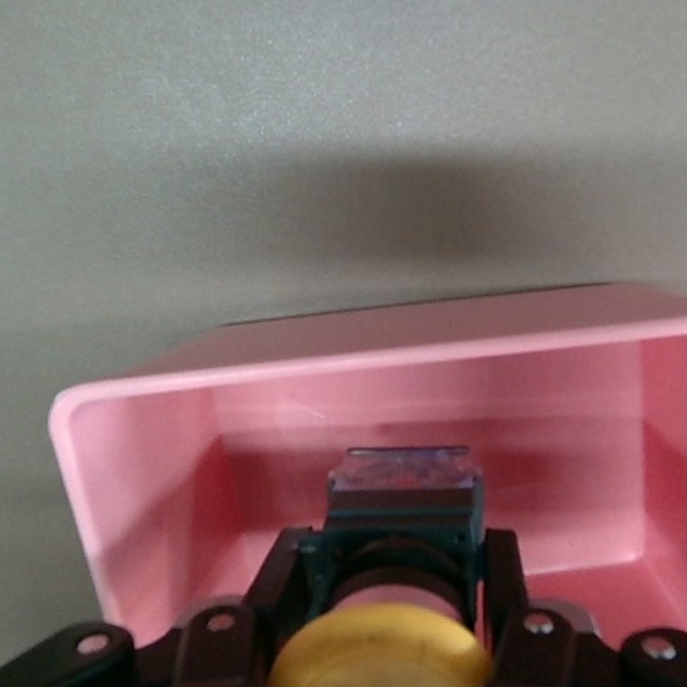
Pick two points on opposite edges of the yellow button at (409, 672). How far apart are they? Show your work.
Physical size ≈ 3.4 cm
Edges: (272, 672), (490, 672)
Size in pixels = 490 - 272 = 218 px
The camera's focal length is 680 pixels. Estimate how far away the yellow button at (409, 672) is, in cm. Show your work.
Depth = focal length × physical size / size in pixels = 680 × 3.4 / 218 = 10.6 cm
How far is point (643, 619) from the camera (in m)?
0.207
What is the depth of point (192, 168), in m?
0.185
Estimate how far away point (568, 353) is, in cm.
20.5
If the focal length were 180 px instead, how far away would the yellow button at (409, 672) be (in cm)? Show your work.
Depth = focal length × physical size / size in pixels = 180 × 3.4 / 218 = 2.8 cm
